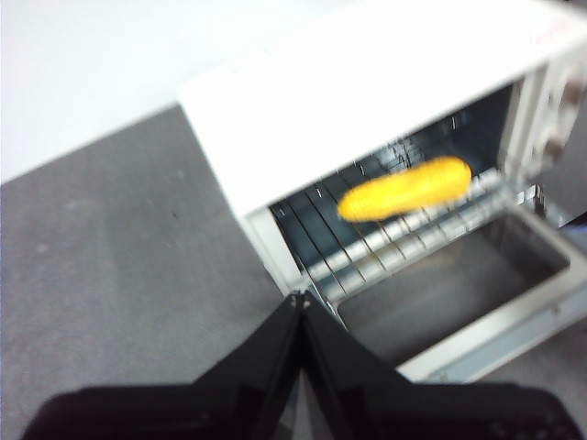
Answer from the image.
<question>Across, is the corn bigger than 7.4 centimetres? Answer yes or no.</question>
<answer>No</answer>
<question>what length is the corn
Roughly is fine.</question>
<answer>14 centimetres</answer>
